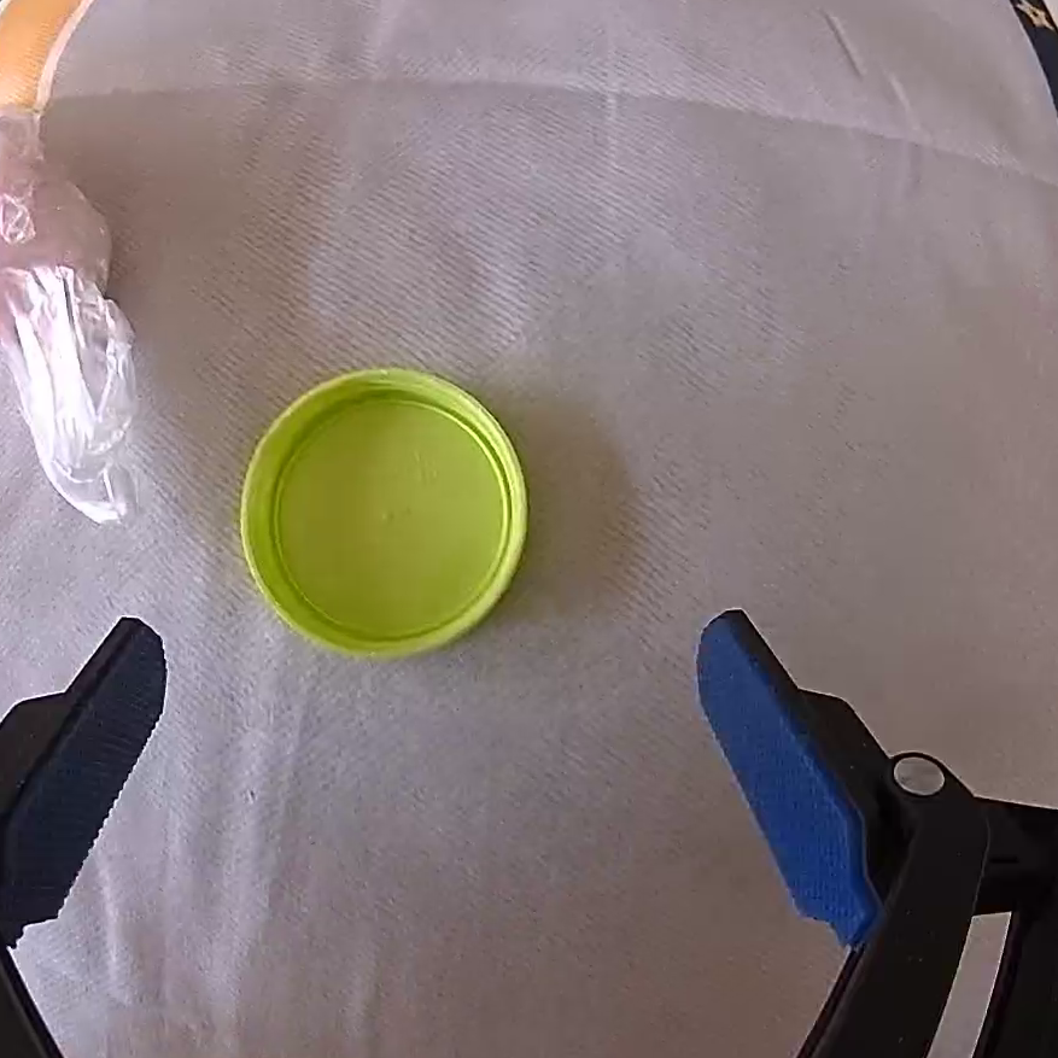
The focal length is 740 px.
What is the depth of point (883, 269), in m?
0.144
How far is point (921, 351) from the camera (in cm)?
13.8
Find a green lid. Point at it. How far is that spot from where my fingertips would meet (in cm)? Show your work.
Where the fingertips would meet: at (437, 633), depth ~ 12.9 cm
Green lid: at (381, 527), depth ~ 14.9 cm
Forward = object depth - fingertip depth = 14.9 - 12.9 = 2.0 cm
Right of the fingertips ~ -1.1 cm
Down from the fingertips ~ -1.7 cm
Total distance = sqrt(forward**2 + right**2 + down**2) = sqrt(2.0**2 + (-1.1)**2 + (-1.7)**2) = 2.8 cm
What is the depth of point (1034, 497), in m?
0.126
